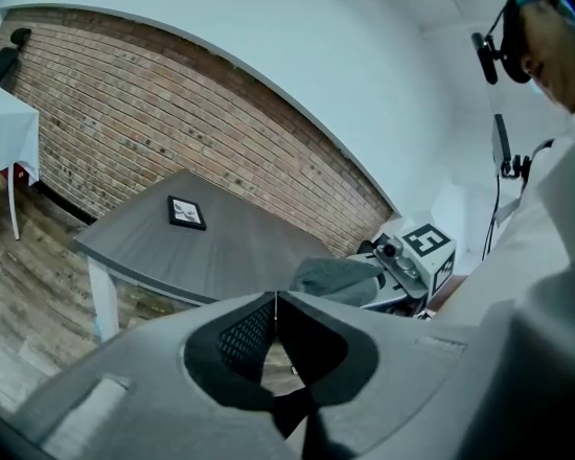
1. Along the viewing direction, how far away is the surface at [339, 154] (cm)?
110.3 cm.
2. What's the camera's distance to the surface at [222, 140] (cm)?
81.4 cm.
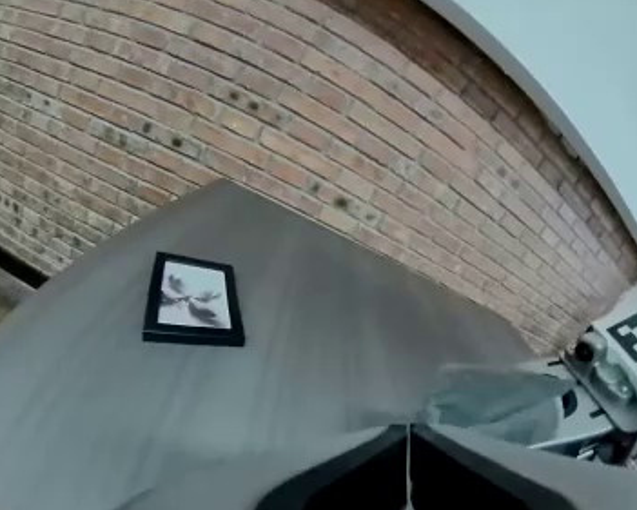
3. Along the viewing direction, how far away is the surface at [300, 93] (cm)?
73.4 cm.
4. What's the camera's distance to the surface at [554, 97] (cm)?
52.8 cm.
